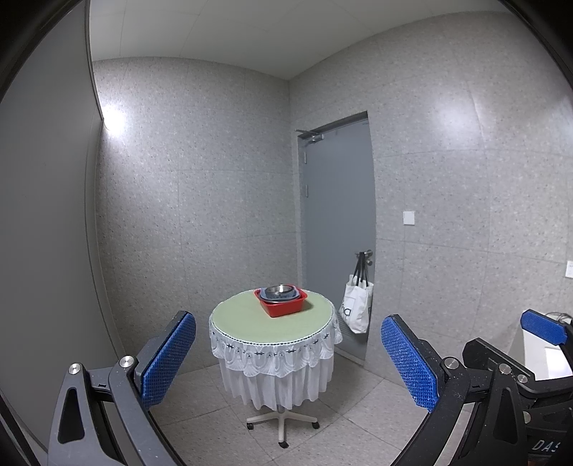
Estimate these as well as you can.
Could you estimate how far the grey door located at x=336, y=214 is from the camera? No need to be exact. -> approx. 6 feet
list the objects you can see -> A round table with a lace-edged cover, a red tray, a metal bowl, a white bag, a door and a wall switch plate.
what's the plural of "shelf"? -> shelves
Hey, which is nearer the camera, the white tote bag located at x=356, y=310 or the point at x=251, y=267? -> the white tote bag located at x=356, y=310
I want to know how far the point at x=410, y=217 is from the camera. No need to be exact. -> approx. 4 feet
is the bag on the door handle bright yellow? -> No, the bag hanging from the door handle is white with dark straps.
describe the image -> A wrist or gripper camera view of a grey-walled room corner, with a cloth-covered round table holding a red tray and bowl near a closed door with a bag hanging on it.
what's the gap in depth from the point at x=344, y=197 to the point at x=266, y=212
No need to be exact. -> approx. 1 foot
